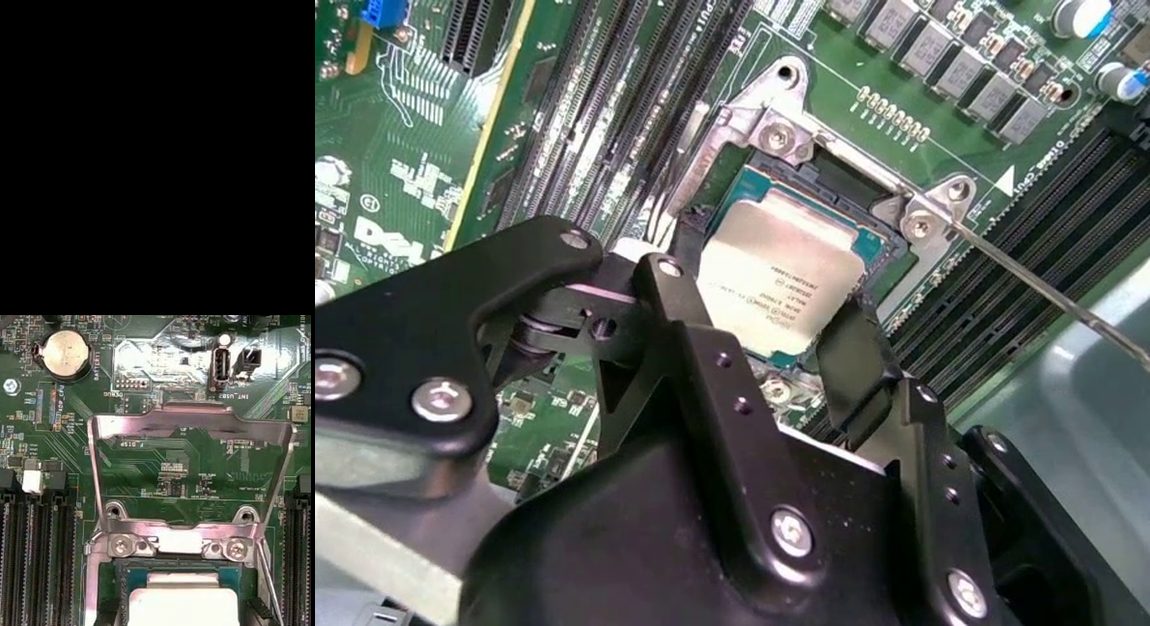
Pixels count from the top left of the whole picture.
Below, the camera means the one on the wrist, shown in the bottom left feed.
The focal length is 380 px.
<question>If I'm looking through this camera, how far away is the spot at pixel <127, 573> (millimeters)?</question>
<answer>155</answer>
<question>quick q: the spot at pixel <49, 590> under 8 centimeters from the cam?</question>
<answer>No</answer>
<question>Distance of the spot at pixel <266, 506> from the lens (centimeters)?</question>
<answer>16.0</answer>
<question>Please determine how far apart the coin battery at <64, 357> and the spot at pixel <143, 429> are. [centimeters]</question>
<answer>4.5</answer>
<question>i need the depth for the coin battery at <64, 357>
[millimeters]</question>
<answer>159</answer>
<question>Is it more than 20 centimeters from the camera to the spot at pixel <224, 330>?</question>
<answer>No</answer>
